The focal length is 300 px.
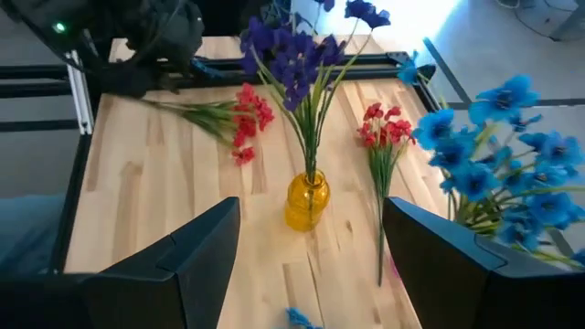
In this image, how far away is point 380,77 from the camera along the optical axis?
2.471ft

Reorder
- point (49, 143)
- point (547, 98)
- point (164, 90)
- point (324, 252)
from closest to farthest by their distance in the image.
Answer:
1. point (324, 252)
2. point (164, 90)
3. point (49, 143)
4. point (547, 98)

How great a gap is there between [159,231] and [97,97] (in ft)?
1.113

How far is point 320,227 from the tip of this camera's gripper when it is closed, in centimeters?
41.9

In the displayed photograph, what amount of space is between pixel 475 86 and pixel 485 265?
2.552 m

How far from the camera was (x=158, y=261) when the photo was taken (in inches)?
2.44

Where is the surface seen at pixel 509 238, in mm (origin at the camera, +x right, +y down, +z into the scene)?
(205, 72, 275)

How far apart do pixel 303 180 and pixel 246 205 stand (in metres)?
0.139

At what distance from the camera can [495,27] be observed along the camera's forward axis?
2.641 meters

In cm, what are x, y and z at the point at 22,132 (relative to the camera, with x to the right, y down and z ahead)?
(-138.0, -15.4, 151.8)

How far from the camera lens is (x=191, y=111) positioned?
626mm

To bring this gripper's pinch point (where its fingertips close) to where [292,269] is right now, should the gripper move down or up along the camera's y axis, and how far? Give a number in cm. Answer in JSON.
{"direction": "down", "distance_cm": 15.1}

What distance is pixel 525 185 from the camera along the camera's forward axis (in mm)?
265

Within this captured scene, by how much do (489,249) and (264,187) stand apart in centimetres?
48.9

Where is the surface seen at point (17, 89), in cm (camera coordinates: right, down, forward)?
(-55.0, -14.7, 59.5)

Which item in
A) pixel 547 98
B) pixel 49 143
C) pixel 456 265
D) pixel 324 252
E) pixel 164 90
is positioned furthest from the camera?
pixel 547 98

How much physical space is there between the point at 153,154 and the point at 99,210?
0.429 ft

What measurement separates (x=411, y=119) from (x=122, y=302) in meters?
0.724

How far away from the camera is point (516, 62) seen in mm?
2373

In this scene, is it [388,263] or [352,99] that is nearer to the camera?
[388,263]

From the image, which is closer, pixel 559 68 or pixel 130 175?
pixel 130 175

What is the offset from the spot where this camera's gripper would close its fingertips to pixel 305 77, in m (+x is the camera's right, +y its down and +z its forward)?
(0.005, -0.105, 0.194)

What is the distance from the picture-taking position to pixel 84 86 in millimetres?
561

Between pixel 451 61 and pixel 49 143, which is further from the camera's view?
pixel 451 61

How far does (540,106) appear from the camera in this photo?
2097 mm

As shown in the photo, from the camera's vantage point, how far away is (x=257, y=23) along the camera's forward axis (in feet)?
0.974

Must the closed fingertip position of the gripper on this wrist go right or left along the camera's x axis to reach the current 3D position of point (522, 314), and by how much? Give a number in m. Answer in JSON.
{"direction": "right", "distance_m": 0.030}
